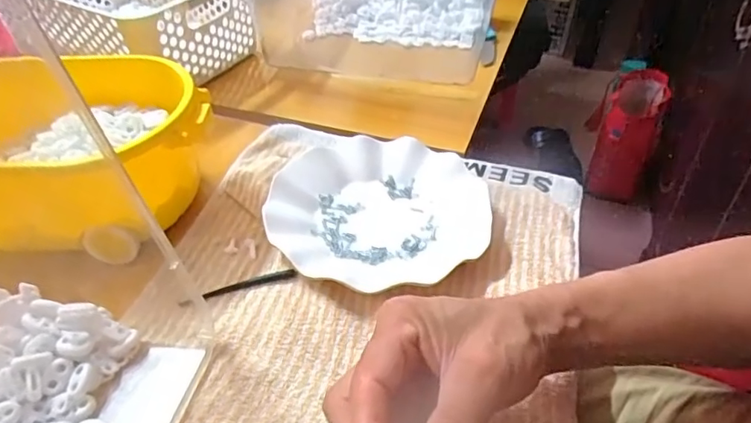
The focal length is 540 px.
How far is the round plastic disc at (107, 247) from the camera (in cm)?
42.6
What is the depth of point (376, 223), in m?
0.46
